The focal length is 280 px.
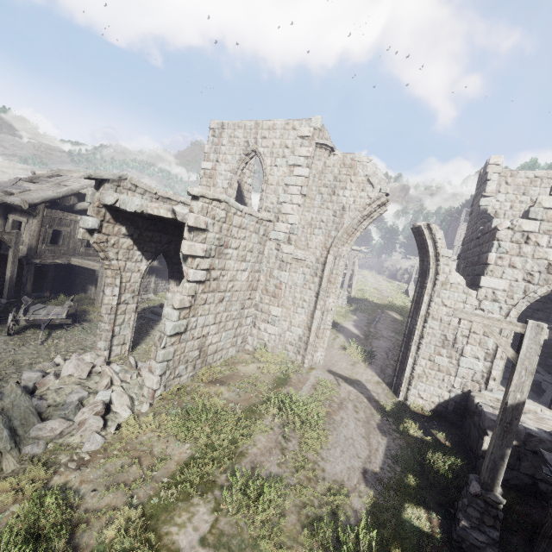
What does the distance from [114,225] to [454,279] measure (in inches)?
481

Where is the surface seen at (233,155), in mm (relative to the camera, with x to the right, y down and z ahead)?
(-2110, -5946, 13641)

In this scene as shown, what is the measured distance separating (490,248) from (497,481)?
723cm

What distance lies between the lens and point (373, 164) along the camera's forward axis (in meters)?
11.4

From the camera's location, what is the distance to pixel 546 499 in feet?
23.5

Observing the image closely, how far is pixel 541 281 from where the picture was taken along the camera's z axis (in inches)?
356

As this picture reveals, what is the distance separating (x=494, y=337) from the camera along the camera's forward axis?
5719mm

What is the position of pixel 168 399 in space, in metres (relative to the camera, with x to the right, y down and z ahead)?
(-3.39, 3.90, 8.70)

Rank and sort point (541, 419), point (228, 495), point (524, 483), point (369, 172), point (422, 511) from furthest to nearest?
1. point (369, 172)
2. point (541, 419)
3. point (524, 483)
4. point (422, 511)
5. point (228, 495)

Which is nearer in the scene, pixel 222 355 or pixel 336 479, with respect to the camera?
pixel 336 479

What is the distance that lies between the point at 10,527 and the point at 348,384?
9.84 meters

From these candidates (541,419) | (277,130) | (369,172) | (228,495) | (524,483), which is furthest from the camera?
(277,130)

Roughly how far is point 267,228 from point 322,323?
4.87m

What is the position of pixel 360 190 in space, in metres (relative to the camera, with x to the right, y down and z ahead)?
(3.49, -3.56, 11.46)

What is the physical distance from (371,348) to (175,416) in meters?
10.9

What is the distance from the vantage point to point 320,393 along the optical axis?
32.8 feet

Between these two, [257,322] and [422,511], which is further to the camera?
[257,322]

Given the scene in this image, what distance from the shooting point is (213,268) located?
966 cm

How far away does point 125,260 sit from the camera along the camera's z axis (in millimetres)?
10117

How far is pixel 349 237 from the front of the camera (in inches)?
460

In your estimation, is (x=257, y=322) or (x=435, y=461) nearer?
(x=435, y=461)

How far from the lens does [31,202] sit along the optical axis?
14.6 metres

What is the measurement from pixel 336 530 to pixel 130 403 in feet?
20.0
